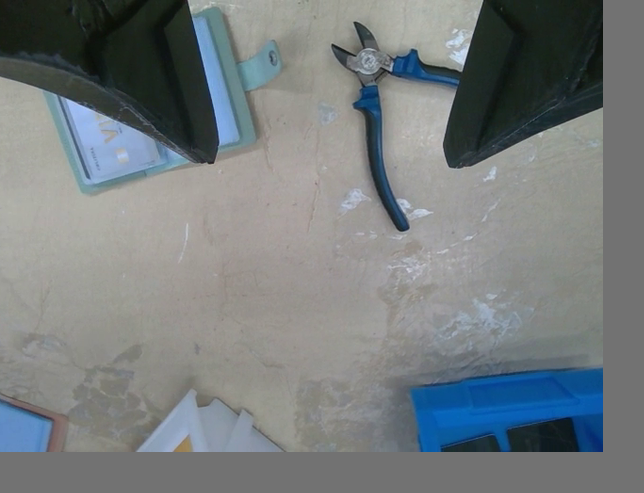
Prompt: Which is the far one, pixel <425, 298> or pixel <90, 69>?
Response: Pixel <425, 298>

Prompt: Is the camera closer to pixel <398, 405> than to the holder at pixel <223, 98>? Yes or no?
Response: No

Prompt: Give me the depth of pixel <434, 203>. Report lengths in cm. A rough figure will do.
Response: 32 cm

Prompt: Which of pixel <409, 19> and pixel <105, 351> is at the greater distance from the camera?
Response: Pixel <105, 351>

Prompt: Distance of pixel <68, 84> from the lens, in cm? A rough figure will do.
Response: 8 cm

